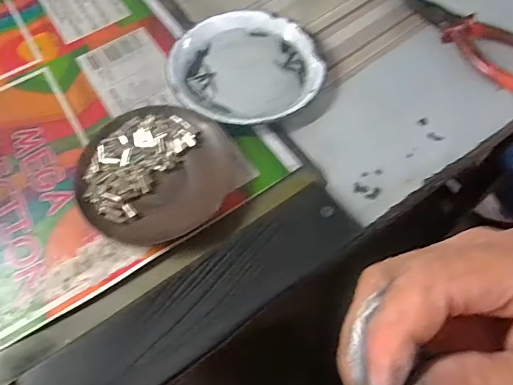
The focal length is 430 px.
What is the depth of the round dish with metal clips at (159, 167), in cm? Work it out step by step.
Edges: (75, 173), (245, 173)
True span ≈ 12.9 cm
Apparent span = 245 − 75 = 170 px
Depth = focal length × true span / apparent span = 430 × 12.9 / 170 = 32.6 cm
